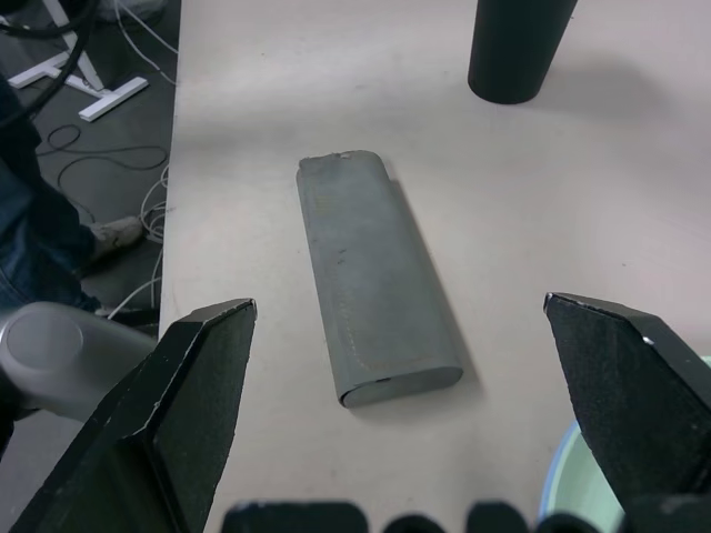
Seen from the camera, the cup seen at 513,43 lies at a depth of 306 mm.
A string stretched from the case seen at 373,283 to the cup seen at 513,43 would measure 212 mm.
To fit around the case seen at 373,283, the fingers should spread 65 mm.
